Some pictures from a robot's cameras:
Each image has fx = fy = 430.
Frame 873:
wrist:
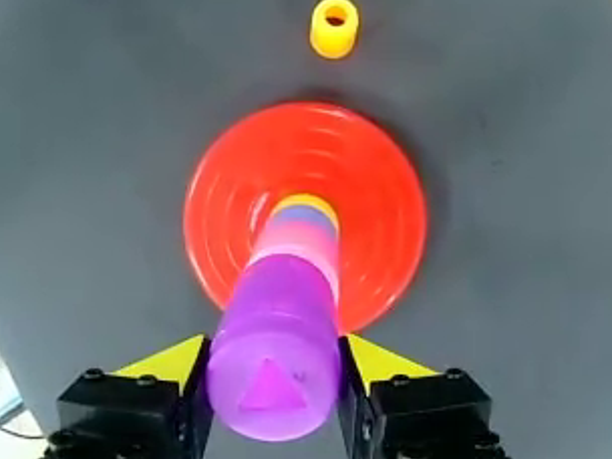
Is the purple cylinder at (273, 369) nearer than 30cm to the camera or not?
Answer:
Yep
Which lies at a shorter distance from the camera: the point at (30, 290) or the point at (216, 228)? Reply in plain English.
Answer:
Weighing the point at (30, 290) against the point at (216, 228) for camera distance, the nearer is the point at (216, 228).
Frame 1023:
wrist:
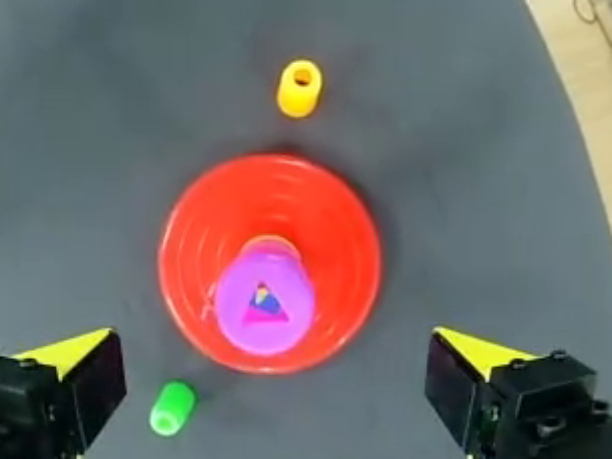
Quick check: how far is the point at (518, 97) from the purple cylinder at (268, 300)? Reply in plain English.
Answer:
distance from the point at (518, 97) to the purple cylinder at (268, 300) is roughly 34.1cm
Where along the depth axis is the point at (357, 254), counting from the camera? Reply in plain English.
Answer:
From the lens, the point at (357, 254) is about 31.9cm away.
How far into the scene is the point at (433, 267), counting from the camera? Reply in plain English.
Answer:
From the lens, the point at (433, 267) is about 34.7cm away.
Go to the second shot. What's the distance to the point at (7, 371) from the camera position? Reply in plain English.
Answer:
The z-distance from the camera to the point at (7, 371) is 6.7cm.
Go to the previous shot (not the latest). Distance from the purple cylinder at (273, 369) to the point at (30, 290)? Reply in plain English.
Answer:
Straight-line distance, the point at (30, 290) to the purple cylinder at (273, 369): 31.8cm.
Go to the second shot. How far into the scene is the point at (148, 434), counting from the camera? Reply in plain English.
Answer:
Seen from the camera, the point at (148, 434) lies at a depth of 32.8cm.
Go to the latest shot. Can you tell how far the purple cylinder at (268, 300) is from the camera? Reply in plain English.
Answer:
The range from the camera to the purple cylinder at (268, 300) is 12.8cm.
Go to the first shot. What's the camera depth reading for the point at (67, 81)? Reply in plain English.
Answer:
Seen from the camera, the point at (67, 81) lies at a depth of 29.7cm.
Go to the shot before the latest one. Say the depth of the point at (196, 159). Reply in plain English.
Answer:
The point at (196, 159) lies at roughly 30.4cm from the camera.
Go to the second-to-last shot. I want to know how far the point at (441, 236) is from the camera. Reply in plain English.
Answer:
Looking through the camera, the point at (441, 236) is about 30.6cm away.
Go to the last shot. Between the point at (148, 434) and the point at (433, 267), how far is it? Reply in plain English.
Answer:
The point at (433, 267) and the point at (148, 434) sit about 28.7cm from each other.
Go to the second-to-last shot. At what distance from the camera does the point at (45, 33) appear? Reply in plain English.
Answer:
Measured from the camera, the point at (45, 33) is 28.9cm away.
